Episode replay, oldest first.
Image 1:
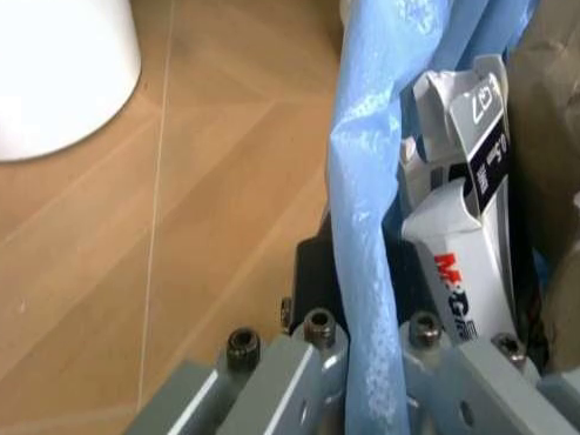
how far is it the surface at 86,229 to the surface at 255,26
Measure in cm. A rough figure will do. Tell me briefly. Looks like 48 cm.
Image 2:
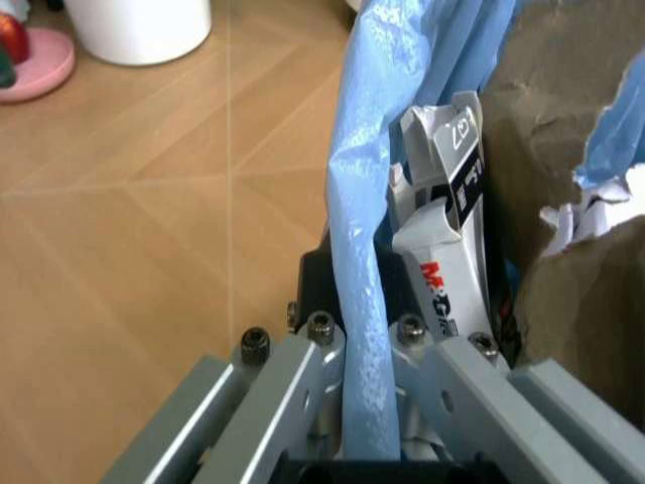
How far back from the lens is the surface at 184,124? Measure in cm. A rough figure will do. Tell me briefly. Looks like 73 cm.
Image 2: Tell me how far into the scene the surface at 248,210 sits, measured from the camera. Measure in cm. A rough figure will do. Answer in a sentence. The surface at 248,210 sits about 62 cm away.
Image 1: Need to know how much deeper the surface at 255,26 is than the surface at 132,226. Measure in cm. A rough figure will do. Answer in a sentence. That's about 27 cm.
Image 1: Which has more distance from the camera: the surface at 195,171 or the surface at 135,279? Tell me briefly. the surface at 195,171
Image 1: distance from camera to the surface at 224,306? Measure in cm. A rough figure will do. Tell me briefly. About 52 cm from the camera.
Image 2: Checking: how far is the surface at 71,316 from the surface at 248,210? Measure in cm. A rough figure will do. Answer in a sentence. I get 30 cm.
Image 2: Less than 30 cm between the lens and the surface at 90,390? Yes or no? No.
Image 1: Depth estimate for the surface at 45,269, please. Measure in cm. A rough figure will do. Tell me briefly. 54 cm from the camera.
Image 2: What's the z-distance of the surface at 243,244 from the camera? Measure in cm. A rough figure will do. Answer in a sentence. It's about 58 cm away.
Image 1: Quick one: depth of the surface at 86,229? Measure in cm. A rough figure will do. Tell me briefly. Looks like 58 cm.
